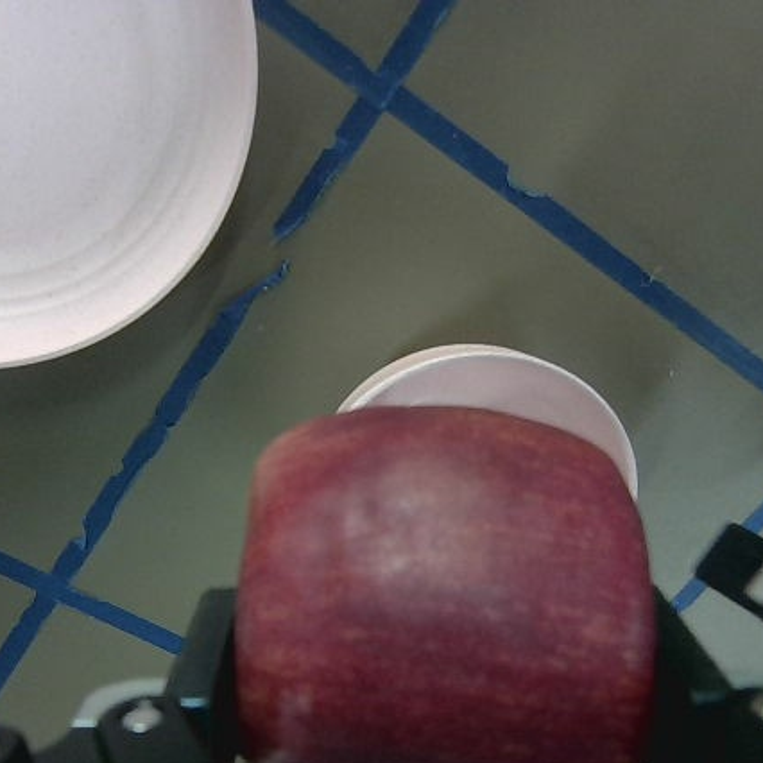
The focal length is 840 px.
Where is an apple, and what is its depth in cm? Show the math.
Pixel: (446, 627)
Opposite edges: (237, 618), (654, 638)
Apparent span = sqrt((654 - 237)**2 + (638 - 618)**2) = 417 px
Real span ~ 6.4 cm
Depth = focal length * real span / apparent span = 840 * 6.4 / 417 = 12.9 cm
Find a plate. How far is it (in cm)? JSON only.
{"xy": [8, 171], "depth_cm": 28.1}
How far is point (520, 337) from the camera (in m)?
0.33
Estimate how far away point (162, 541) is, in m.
0.35
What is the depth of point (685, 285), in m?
0.33
